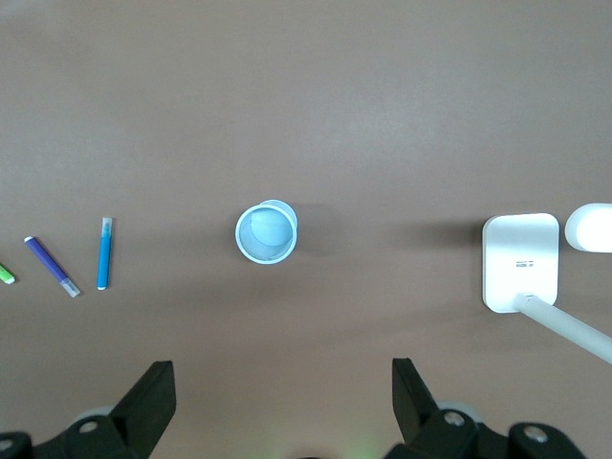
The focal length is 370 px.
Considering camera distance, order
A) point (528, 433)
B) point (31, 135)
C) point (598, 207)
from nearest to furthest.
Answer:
point (528, 433)
point (598, 207)
point (31, 135)

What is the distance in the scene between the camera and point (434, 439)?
9.6 centimetres

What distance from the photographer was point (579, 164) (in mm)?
601

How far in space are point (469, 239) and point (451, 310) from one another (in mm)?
129

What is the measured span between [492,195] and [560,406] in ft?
1.362

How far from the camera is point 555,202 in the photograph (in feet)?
2.008

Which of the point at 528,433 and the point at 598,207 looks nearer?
the point at 528,433

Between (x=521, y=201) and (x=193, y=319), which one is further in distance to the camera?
(x=193, y=319)

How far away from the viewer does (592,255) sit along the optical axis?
0.622 metres

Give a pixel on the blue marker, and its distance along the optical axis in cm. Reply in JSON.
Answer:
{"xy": [104, 253], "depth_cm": 65.2}

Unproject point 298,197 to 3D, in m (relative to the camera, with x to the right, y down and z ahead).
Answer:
(-0.016, -0.057, 0.630)

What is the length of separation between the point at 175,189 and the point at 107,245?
16.0cm

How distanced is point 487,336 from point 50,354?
2.673 ft

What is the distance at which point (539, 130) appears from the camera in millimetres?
595

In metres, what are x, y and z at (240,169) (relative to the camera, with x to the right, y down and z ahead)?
(-0.115, -0.104, 0.626)

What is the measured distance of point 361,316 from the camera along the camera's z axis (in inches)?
25.98

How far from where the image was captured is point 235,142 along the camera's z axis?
0.619 metres

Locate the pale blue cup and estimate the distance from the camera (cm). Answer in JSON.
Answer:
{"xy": [267, 232], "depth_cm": 63.3}

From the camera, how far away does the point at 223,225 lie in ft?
2.111
